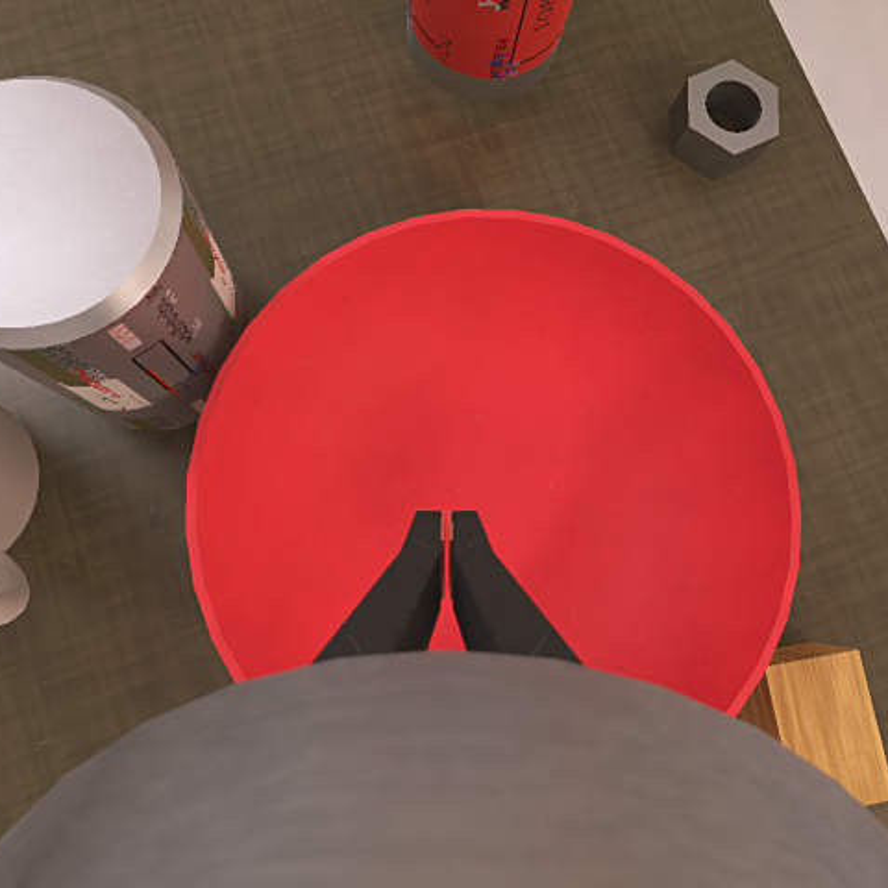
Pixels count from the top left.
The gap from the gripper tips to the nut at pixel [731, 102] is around 10 inches.
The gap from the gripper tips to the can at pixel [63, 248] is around 5 inches.
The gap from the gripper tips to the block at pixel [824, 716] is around 7 inches.
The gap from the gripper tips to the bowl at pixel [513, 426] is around 5 inches.
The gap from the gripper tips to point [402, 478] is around 5 inches.
